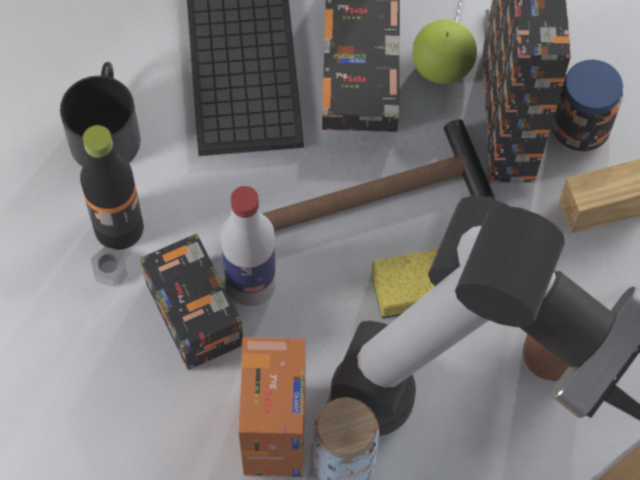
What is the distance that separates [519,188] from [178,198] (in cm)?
41.6

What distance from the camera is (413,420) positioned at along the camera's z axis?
6.221ft

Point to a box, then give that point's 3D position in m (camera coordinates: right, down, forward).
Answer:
[361, 65], at (0.051, -0.215, 2.042)

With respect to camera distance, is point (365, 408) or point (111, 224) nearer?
point (365, 408)

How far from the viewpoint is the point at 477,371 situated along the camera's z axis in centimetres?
192.1

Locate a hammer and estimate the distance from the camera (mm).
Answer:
(395, 183), 1992 mm

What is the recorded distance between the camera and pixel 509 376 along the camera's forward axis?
191.9 cm

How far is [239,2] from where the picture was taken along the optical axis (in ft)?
6.91

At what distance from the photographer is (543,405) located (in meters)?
1.91

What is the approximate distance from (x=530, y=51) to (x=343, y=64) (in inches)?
13.88

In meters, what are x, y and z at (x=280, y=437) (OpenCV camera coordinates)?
(-0.041, 0.207, 1.734)

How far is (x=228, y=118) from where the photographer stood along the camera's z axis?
80.16 inches

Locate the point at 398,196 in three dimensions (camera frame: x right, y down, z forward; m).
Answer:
(0.096, -0.053, 2.013)

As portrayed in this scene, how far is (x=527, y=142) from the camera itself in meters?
1.93

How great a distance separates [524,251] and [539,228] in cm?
2.7

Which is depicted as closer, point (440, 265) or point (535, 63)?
point (440, 265)

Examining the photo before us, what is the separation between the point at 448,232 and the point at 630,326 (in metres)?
0.20

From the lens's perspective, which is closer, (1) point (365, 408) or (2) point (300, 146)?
(1) point (365, 408)

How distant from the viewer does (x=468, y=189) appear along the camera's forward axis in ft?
6.57
